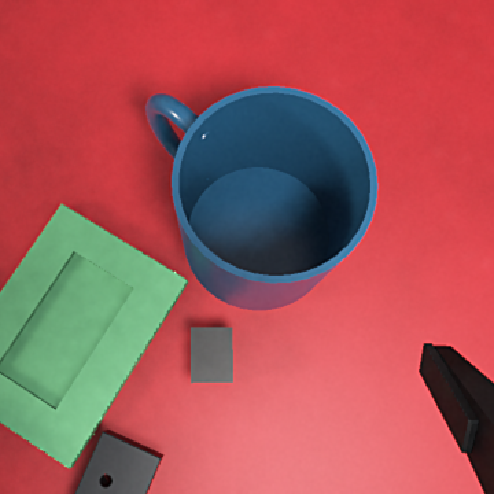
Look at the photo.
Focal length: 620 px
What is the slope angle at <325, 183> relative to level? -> 90 deg
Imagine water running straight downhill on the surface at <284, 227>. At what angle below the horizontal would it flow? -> 0 deg
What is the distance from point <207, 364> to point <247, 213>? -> 90 millimetres
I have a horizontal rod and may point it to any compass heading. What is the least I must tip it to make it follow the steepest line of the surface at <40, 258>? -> 0 deg
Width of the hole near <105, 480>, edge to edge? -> 7 millimetres
